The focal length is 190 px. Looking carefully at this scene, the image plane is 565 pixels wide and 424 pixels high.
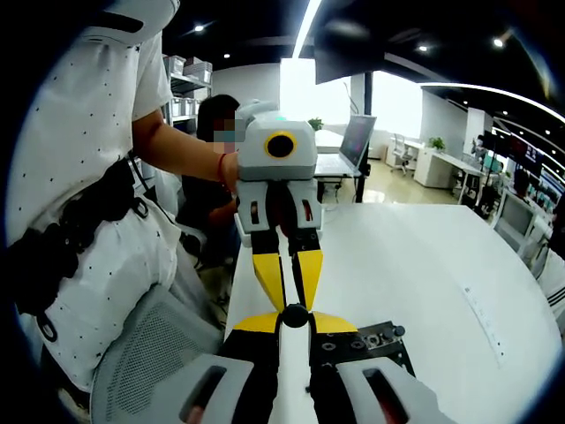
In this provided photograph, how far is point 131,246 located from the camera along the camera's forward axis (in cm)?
15.9

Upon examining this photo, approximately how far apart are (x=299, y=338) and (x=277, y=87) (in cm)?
457.9

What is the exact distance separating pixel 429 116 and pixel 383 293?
5709 mm

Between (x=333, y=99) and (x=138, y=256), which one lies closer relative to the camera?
(x=138, y=256)

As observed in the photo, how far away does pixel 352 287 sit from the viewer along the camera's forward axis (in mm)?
377

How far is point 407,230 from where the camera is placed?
550 mm

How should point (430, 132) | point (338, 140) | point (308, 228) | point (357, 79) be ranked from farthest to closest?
1. point (430, 132)
2. point (357, 79)
3. point (338, 140)
4. point (308, 228)

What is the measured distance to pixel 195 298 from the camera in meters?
0.34

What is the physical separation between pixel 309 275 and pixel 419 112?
18.606 ft

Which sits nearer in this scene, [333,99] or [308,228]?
[308,228]

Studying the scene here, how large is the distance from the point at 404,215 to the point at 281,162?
25.63 inches

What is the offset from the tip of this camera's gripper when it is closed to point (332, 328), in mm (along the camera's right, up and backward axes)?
(18, 7, 39)

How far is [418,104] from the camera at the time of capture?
11.053 ft

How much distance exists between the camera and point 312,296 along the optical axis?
13.0 centimetres

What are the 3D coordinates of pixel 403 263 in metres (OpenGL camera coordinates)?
(0.295, -0.104, -0.426)

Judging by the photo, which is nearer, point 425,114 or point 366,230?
point 366,230

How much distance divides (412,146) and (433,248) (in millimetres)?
3854

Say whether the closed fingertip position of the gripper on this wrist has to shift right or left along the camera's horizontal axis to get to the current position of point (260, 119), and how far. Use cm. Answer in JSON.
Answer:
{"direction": "left", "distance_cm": 3.1}

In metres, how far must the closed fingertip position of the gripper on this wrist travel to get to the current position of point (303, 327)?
0.22

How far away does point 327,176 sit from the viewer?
0.69m

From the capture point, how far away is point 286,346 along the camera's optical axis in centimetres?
27.0

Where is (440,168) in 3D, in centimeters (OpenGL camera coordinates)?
(301.8, 114.2, -279.7)

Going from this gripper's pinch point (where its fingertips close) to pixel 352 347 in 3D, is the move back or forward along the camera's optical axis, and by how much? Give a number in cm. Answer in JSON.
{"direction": "back", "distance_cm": 6.0}

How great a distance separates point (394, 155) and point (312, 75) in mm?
2629

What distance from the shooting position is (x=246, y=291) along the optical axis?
372 mm

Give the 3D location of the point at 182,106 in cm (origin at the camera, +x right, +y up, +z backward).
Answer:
(-118.3, 128.1, -147.9)

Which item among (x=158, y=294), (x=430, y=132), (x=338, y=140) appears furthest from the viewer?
(x=430, y=132)
